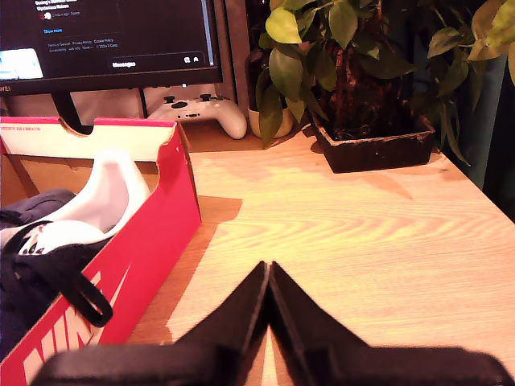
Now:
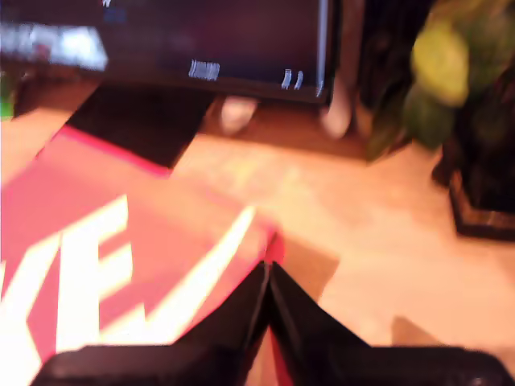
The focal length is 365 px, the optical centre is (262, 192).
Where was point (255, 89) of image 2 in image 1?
[163, 77]
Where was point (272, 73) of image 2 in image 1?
[175, 63]
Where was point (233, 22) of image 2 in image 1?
[142, 24]
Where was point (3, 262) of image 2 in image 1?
out of view
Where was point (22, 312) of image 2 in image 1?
out of view
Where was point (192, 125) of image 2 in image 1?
hidden
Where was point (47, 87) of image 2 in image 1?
out of view
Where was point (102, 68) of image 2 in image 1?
[35, 84]
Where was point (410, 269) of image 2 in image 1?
[303, 191]
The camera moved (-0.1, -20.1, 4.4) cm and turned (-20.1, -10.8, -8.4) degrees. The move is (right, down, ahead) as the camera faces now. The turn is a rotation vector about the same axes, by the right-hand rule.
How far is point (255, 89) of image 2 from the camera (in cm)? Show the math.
In image 1: (163, 77)
Lens distortion: small
Without the rotation = (163, 77) rotated by (20.1, 10.8, 8.4) degrees = (253, -93)
Parallax in y = -93 − 89 = -182 px
Pixels from centre = -93 − 192 = -285 px
Depth = (focal length × move down − pixels from centre × move ahead) / parallax = (365 × (-20.1) − (-285) × 4.4) / (-182) = (-7336.5 − (-1254)) / (-182) = -6082.5 / (-182) = 33.4 cm
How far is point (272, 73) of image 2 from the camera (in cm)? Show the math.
In image 1: (175, 63)
Lens distortion: small
Without the rotation = (175, 63) rotated by (20.1, 10.8, 8.4) degrees = (269, -113)
Parallax in y = -113 − 73 = -186 px
Pixels from centre = -113 − 192 = -305 px
Depth = (focal length × move down − pixels from centre × move ahead) / parallax = (365 × (-20.1) − (-305) × 4.4) / (-186) = (-7336.5 − (-1342)) / (-186) = -5994.5 / (-186) = 32.2 cm
